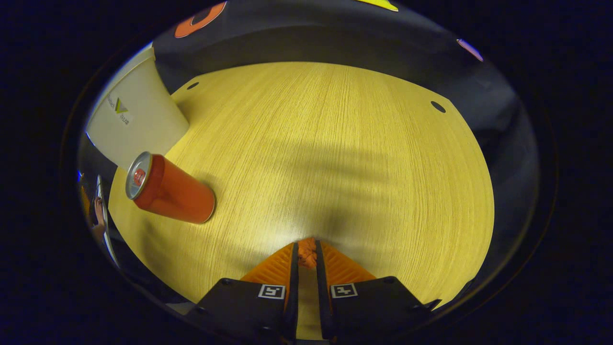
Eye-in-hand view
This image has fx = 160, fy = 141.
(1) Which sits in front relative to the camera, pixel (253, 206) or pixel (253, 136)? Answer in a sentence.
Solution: The nearer one is pixel (253, 206).
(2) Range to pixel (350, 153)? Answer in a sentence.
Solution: I'd estimate 8.1in.
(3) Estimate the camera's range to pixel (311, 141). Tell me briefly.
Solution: Around 8.4in.
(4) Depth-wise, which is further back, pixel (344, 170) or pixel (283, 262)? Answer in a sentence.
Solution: Pixel (344, 170) is more distant.
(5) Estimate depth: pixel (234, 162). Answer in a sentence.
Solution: It's 7.9in away.
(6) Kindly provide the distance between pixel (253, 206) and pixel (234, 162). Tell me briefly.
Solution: Approximately 3.1in.
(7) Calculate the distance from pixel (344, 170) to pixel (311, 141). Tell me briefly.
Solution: About 2.7in apart.
